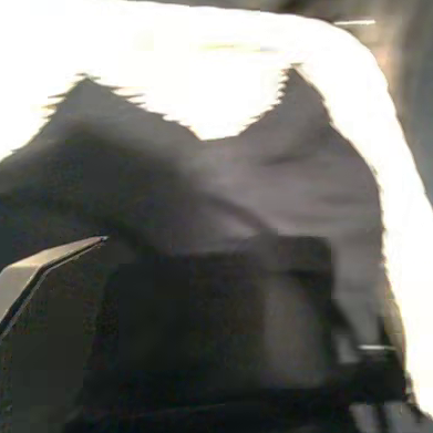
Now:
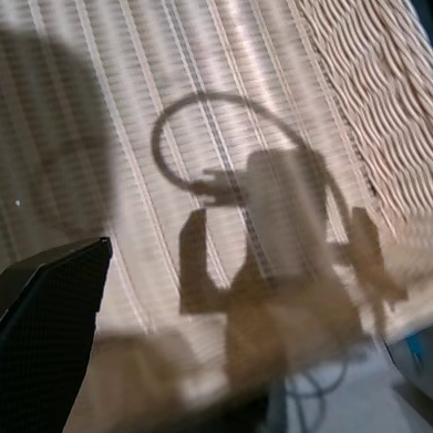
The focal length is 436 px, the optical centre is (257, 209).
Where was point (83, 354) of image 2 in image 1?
on the gripper
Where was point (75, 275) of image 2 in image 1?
on the gripper
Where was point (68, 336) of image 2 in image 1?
on the gripper
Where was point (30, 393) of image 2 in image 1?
on the gripper
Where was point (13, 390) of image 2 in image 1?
on the gripper
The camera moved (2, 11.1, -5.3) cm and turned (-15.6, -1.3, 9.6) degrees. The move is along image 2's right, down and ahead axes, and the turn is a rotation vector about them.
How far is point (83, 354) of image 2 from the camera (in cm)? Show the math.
In image 1: it moves with the camera, so can't triangulate
Depth by eye ≈ 9.2 cm
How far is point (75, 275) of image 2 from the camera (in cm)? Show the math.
In image 1: it moves with the camera, so can't triangulate
Depth by eye ≈ 9.0 cm
